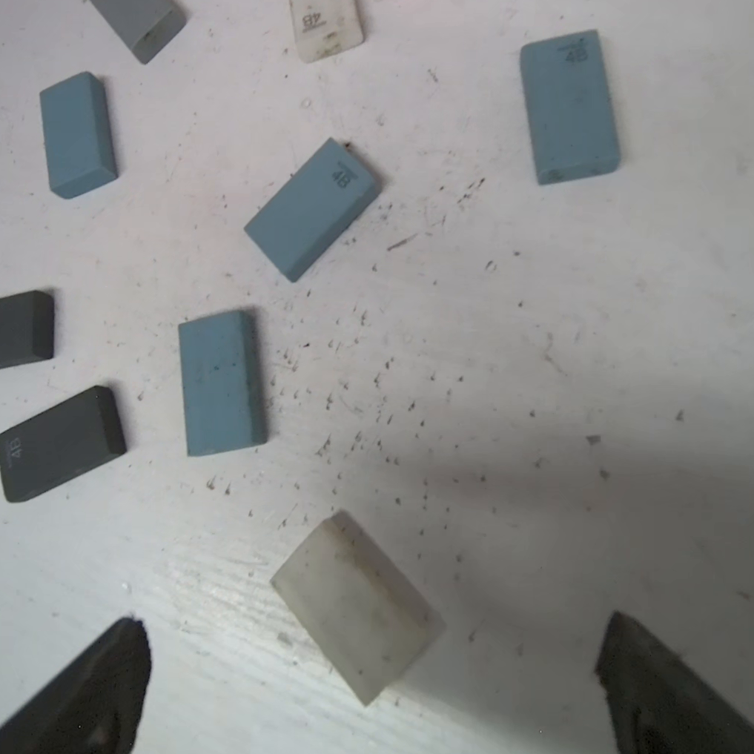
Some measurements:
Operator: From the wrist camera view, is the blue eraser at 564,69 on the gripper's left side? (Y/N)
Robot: N
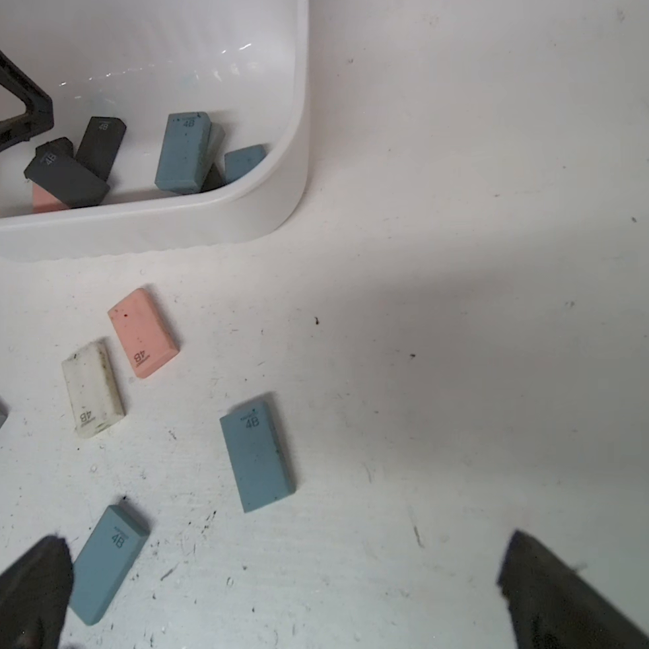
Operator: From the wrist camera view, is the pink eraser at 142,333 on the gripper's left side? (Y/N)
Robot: Y
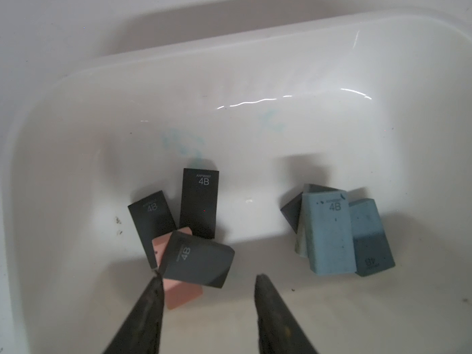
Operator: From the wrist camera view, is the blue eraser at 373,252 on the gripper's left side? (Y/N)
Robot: N
